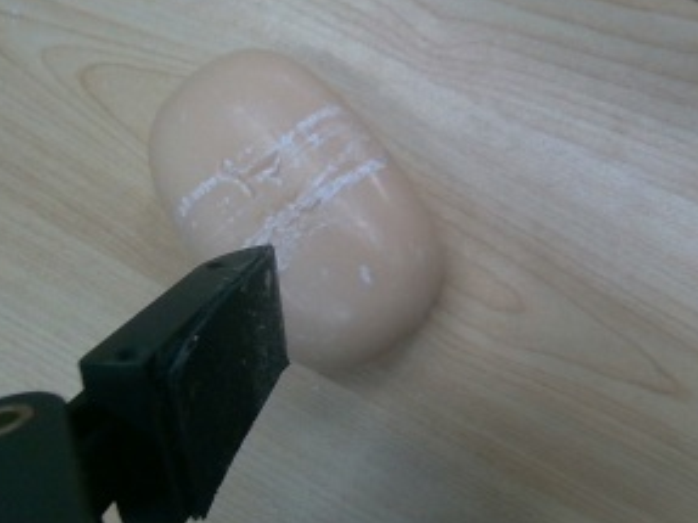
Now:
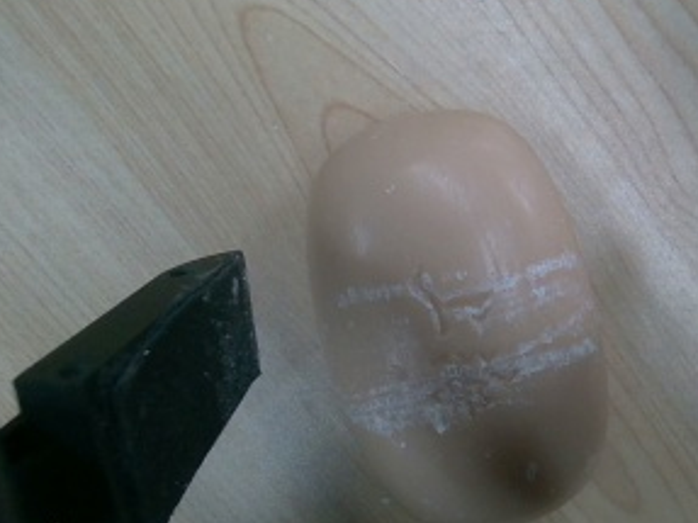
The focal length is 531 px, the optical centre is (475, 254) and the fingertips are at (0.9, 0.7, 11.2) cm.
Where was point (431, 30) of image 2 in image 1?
[210, 26]
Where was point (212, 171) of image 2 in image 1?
[99, 192]
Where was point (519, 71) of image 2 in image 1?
[281, 23]
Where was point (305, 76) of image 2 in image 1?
[138, 97]
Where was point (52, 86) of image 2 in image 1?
out of view
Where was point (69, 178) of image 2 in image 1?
[5, 243]
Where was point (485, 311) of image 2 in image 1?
[278, 167]
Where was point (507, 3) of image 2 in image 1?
out of view
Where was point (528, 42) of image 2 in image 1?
[279, 0]
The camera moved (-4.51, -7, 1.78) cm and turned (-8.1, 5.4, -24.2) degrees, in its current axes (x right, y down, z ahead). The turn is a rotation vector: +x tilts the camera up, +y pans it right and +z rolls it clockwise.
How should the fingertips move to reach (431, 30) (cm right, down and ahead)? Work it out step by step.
In image 1: (210, 26)
Lens distortion: small
Without the rotation = (210, 26) rotated by (8.1, -5.4, 24.2) degrees = (271, -197)
Disparity in y = -197 - 30 = -227 px
Pixels from centre = -197 - 254 = -451 px
Depth = (focal length * move down - pixels from centre * move ahead) / disparity = (531 * (-7) - (-451) * 1.78) / (-227) = (-3717 - (-802.78)) / (-227) = -2914.22 / (-227) = 12.8 cm
Right of the camera = (x - centre x) * depth / focal length = (431 - 475) * 12.8 / 531 = -1.1 cm
Down from the camera = (y - centre y) * depth / focal length = (30 - 254) * 12.8 / 531 = -5.4 cm
From the fingertips = (right, down, depth) - fingertips = (-1.1, -5.4, 12.8) - (0.9, 0.7, 11.2) = (-2.0, -6.1, 1.6) cm
Between the fingers? no
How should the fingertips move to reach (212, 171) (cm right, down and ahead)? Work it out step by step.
In image 1: (99, 192)
Lens distortion: small
Without the rotation = (99, 192) rotated by (8.1, -5.4, 24.2) degrees = (82, -73)
Disparity in y = -73 - 171 = -244 px
Pixels from centre = -73 - 254 = -327 px
Depth = (focal length * move down - pixels from centre * move ahead) / disparity = (531 * (-7) - (-327) * 1.78) / (-244) = (-3717 - (-582.06)) / (-244) = -3134.94 / (-244) = 12.8 cm
Right of the camera = (x - centre x) * depth / focal length = (212 - 475) * 12.8 / 531 = -6.3 cm
Down from the camera = (y - centre y) * depth / focal length = (171 - 254) * 12.8 / 531 = -2.0 cm
From the fingertips = (right, down, depth) - fingertips = (-6.3, -2.0, 12.8) - (0.9, 0.7, 11.2) = (-7.2, -2.7, 1.6) cm
Between the fingers? no
